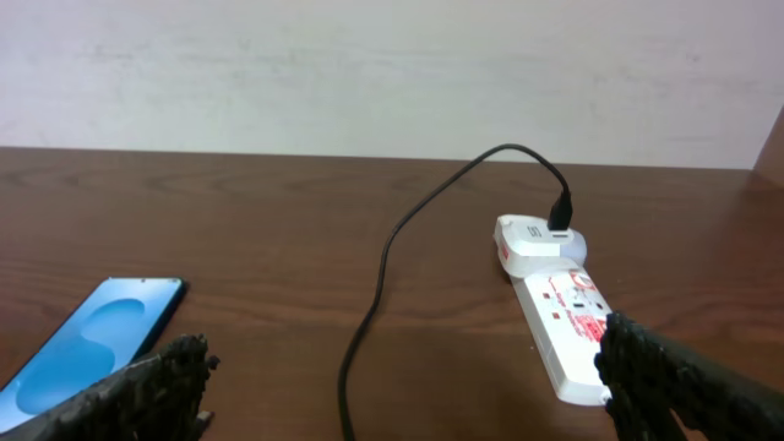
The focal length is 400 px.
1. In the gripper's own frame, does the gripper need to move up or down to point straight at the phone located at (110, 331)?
down
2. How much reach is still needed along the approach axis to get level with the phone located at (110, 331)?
6.4 inches
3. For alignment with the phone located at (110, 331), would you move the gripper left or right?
left
